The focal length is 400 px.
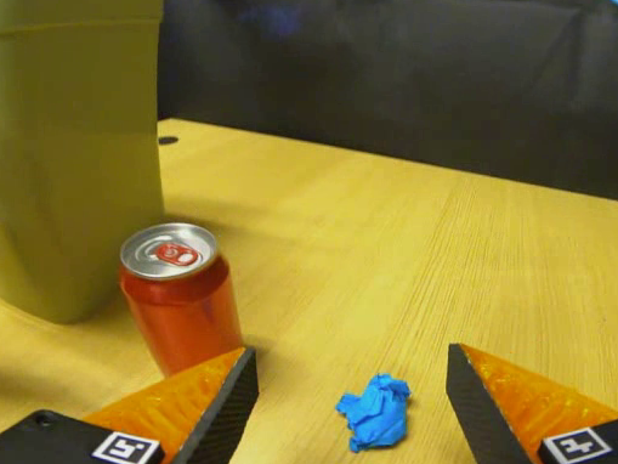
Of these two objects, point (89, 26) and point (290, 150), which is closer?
point (89, 26)

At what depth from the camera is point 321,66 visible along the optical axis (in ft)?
2.142

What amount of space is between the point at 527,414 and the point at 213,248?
0.174 metres

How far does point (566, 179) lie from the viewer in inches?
21.40

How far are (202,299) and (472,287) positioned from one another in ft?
0.836

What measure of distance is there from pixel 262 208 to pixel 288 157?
216 millimetres

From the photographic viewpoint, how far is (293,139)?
775mm

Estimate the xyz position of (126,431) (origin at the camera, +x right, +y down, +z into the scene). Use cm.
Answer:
(-5.4, 6.8, 8.8)

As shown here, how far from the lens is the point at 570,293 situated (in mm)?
315

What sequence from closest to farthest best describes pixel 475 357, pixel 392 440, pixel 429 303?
pixel 475 357 → pixel 392 440 → pixel 429 303

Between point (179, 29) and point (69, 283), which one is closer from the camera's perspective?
point (69, 283)

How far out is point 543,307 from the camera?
0.303 meters

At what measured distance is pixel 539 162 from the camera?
55.4cm

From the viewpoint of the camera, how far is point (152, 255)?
0.658ft

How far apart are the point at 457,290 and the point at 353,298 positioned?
0.318ft

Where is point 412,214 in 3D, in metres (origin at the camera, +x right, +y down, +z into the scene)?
(0.133, -0.024, 0.486)

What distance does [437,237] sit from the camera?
0.431 metres

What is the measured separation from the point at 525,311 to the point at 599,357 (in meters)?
0.089

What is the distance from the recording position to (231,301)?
223mm

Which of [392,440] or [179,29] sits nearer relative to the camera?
[392,440]

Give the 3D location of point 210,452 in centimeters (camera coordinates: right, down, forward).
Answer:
(-3.1, 7.5, 9.4)

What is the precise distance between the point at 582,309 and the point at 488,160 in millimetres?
385

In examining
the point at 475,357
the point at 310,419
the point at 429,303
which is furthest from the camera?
the point at 429,303
